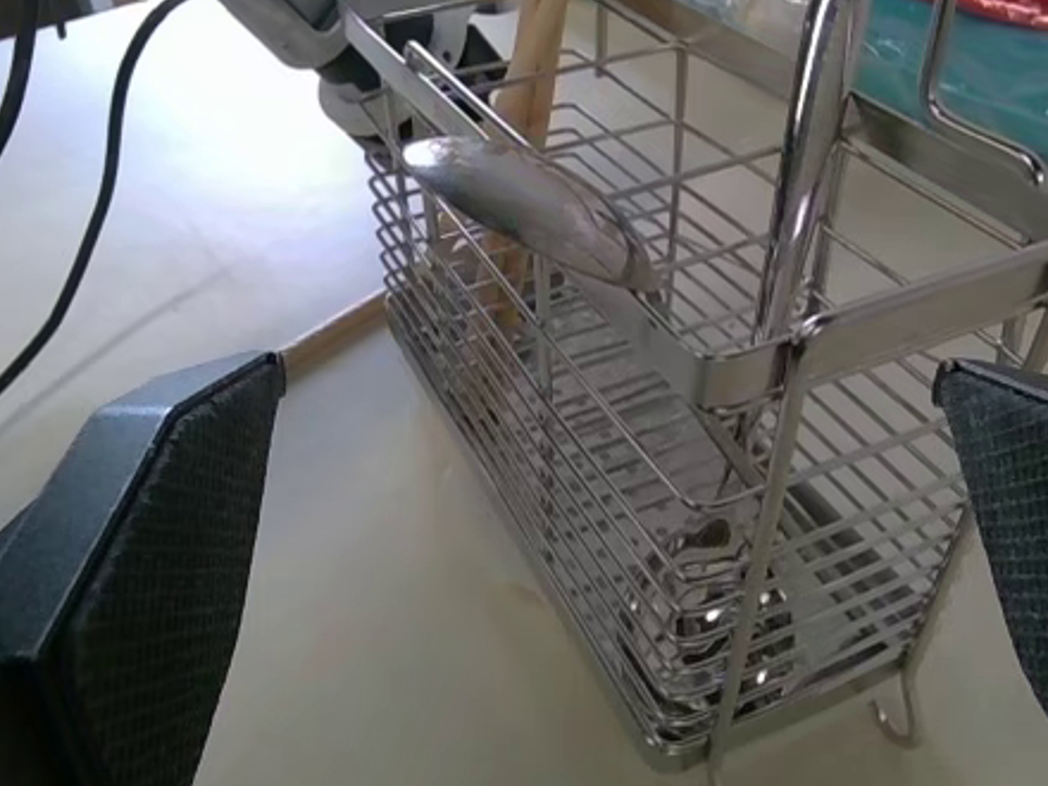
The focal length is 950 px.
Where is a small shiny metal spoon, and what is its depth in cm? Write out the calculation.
Position in the image: (508, 189)
Edge pixels: (420, 142), (651, 265)
Apparent span = √((651 − 420)² + (265 − 142)²) = 262 px
True span ≈ 4.5 cm
Distance = focal length × true span / apparent span = 950 × 4.5 / 262 = 16.3 cm
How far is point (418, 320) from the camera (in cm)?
34.8
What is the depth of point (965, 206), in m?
0.199
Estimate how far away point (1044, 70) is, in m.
0.425
